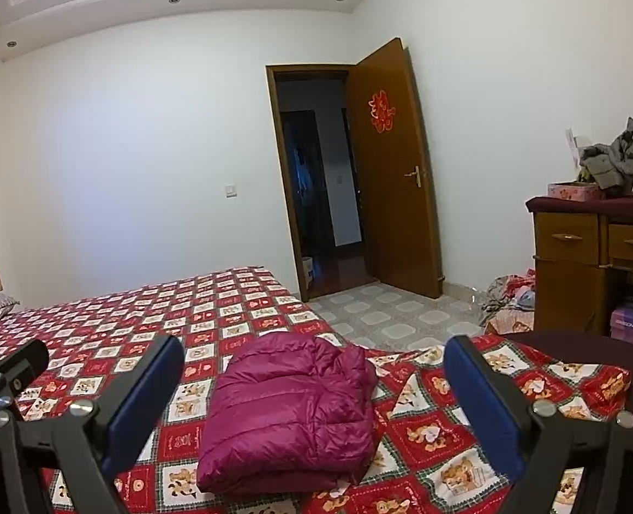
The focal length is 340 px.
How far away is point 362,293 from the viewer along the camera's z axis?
2783 mm

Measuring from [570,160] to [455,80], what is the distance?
883 mm

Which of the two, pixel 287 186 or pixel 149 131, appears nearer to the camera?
pixel 149 131

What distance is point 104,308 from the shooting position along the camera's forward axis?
47.92 inches

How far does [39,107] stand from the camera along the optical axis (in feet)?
5.604

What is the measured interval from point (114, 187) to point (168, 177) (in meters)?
0.421

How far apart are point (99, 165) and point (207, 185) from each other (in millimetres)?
862

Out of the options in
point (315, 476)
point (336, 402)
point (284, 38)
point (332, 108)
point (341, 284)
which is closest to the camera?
point (315, 476)

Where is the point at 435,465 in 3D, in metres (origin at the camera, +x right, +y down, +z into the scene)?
(0.134, 0.234, 0.305)

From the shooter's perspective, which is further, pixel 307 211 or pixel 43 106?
pixel 307 211

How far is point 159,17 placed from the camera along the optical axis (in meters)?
1.964

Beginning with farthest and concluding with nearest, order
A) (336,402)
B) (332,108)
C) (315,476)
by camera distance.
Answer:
(332,108) → (336,402) → (315,476)

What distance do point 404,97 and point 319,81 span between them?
1.409 m

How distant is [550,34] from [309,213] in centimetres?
339.7

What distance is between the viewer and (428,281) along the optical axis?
2.380 m

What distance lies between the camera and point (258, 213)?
2.501 metres

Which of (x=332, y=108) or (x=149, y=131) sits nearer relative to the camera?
(x=149, y=131)

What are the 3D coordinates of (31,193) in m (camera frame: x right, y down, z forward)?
(-2.124, -0.445, 1.781)

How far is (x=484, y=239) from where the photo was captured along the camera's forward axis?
6.007ft

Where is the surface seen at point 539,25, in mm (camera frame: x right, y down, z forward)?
(1051, -1061, 1008)

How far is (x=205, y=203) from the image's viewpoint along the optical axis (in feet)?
7.680

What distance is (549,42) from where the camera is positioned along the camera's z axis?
1.004 m

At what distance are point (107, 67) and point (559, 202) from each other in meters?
2.889
